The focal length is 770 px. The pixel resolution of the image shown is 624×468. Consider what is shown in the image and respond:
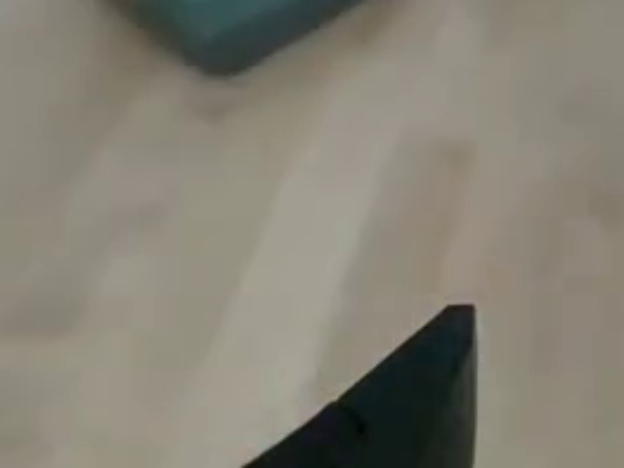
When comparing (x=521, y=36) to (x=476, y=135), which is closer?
(x=476, y=135)

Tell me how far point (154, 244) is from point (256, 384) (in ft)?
0.289

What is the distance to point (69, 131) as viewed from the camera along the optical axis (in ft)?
1.422

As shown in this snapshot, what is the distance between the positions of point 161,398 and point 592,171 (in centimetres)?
27.3

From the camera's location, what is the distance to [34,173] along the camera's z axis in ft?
1.369

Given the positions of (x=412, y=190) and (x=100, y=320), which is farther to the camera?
(x=412, y=190)

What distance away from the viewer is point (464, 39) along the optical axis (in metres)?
0.501

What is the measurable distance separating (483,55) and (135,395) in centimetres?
29.7

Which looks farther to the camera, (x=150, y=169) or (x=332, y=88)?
(x=332, y=88)

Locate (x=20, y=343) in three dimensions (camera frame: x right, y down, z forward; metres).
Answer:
(-0.122, 0.047, 0.370)

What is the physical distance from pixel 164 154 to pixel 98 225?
0.171ft

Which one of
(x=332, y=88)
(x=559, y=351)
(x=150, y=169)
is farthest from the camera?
(x=332, y=88)

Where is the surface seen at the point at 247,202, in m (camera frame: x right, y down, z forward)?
(-0.031, -0.017, 0.418)

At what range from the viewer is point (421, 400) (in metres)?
0.076

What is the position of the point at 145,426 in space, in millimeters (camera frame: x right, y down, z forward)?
(-67, 81, 353)

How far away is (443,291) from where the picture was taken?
1.299ft

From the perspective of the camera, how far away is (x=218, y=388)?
0.363 metres

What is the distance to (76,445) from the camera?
1.138 feet

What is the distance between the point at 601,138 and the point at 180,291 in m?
0.270

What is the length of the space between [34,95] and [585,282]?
312 millimetres

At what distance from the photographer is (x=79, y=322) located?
14.84 inches

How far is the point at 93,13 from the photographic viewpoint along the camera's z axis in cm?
48.1

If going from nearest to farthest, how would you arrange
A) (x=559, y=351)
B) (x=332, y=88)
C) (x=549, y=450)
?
(x=549, y=450)
(x=559, y=351)
(x=332, y=88)
